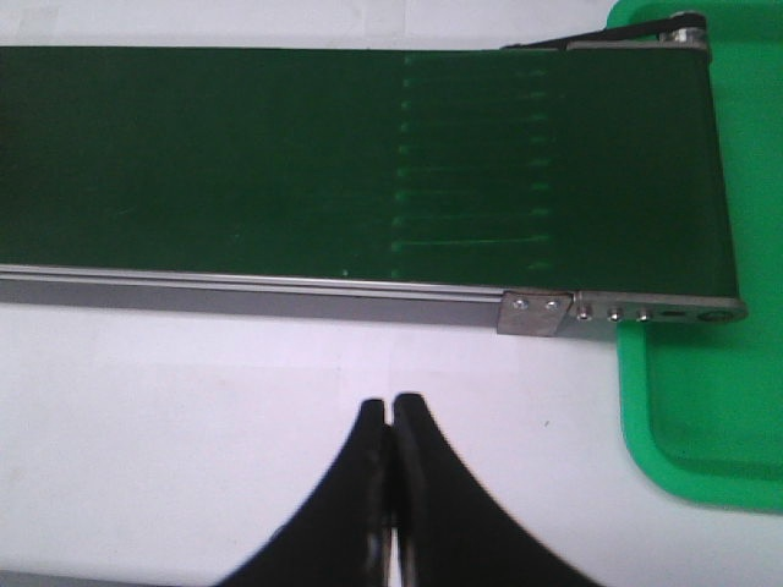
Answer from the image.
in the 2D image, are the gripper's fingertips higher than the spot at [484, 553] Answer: yes
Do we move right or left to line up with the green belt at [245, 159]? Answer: left
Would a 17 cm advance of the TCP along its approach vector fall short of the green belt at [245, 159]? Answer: yes
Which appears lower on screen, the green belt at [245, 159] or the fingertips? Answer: the fingertips
